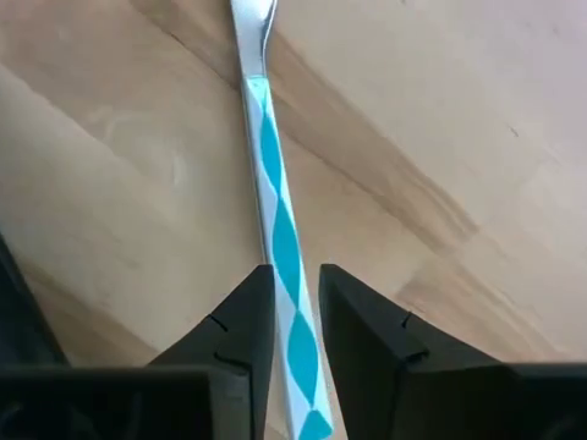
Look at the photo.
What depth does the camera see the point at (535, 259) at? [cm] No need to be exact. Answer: 14cm
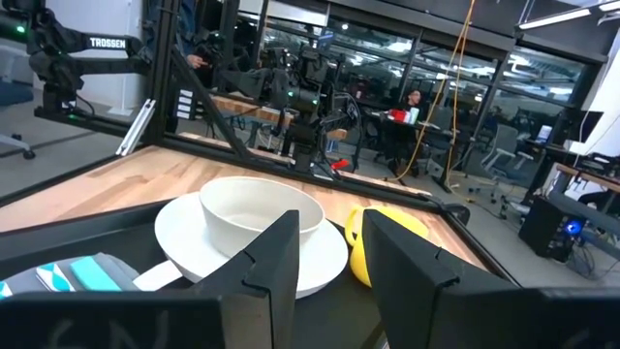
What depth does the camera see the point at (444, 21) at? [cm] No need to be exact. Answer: 415cm
